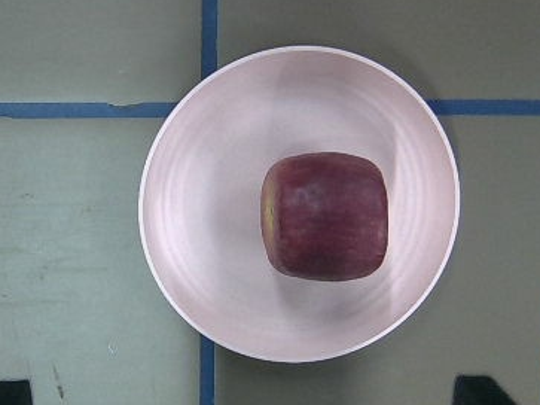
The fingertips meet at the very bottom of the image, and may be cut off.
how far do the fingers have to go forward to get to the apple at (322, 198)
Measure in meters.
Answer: approximately 0.224 m
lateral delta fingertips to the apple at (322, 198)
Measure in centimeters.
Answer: right 5.4 cm
